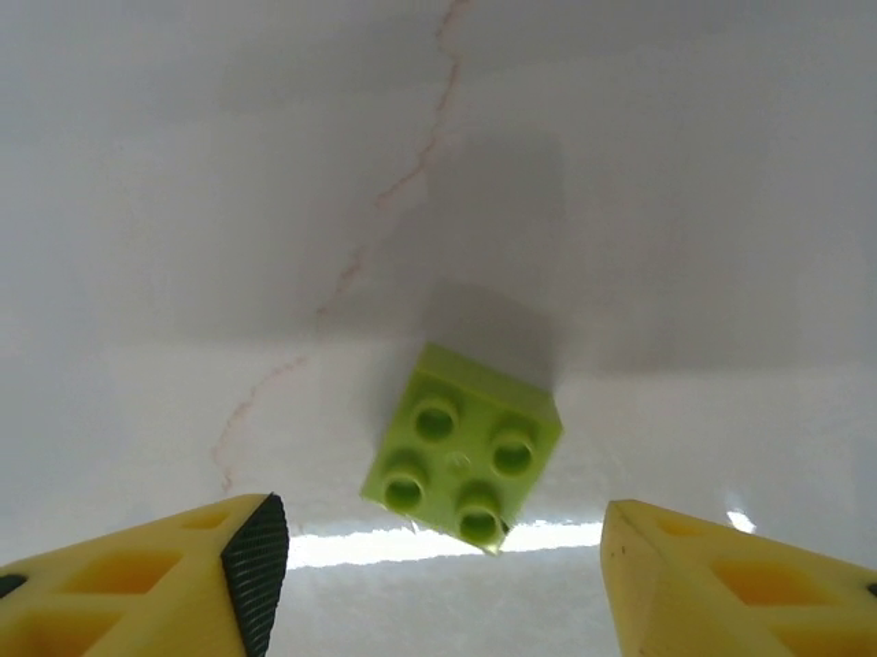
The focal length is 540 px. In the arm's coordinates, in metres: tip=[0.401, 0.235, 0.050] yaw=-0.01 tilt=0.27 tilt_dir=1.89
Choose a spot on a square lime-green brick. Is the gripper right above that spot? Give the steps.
Square lime-green brick: at (470, 438)
Where the gripper would land: (449, 483)
Offset right in the image ≈ 0.004 m
Offset up in the image ≈ 0.010 m
Image right, in the arm's axes = (cos(yaw), sin(yaw)) = (cos(-0.01), sin(-0.01)) = (1.000, -0.010)
Image up, in the arm's axes = (-sin(yaw), cos(yaw)) = (0.010, 1.000)
Move = offset right × image right + offset up × image up = 0.004 × (1.000, -0.010) + 0.010 × (0.010, 1.000) = (0.004, 0.010) m
Goal = tip + move = (0.401, 0.235) + (0.004, 0.010) = (0.405, 0.245) m
Distance to move = √(0.004² + 0.010²) = 0.011 m
Lined up (within 0.02 m)? 0.011 < 0.02, so yes
